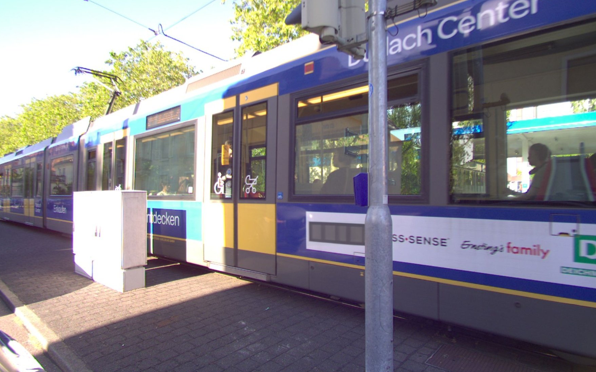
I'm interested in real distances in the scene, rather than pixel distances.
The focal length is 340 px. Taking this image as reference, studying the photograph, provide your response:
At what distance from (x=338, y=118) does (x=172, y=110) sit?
2936 mm

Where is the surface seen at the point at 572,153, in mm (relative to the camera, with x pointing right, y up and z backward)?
(3323, 379, -4203)

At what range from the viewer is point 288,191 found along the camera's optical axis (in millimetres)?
4595

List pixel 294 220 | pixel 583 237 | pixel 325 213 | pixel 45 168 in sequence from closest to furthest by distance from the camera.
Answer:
pixel 583 237 → pixel 325 213 → pixel 294 220 → pixel 45 168

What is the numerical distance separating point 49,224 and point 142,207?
7.95m

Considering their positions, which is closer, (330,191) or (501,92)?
(330,191)

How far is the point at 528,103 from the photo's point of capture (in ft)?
15.2

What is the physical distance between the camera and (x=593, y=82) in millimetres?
4020

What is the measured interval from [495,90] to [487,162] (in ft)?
8.02

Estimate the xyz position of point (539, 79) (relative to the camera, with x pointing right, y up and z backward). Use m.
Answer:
(3.05, 1.31, -4.37)

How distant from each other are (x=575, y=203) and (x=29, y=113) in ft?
211

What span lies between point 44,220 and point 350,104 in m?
11.6

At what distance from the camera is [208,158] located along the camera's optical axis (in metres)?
4.98

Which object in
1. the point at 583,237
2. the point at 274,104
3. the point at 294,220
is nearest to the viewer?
the point at 583,237

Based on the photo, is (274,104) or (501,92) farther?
(501,92)

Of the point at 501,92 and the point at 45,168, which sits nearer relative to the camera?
the point at 501,92

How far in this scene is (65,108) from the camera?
142 ft

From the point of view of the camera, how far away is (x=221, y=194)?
4.92 meters

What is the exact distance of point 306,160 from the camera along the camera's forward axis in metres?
4.03

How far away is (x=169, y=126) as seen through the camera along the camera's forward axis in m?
5.68

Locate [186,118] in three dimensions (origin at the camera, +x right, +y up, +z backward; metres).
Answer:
(-1.82, 1.07, -5.45)

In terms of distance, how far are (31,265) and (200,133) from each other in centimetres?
443

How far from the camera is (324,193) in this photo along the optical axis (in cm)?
357
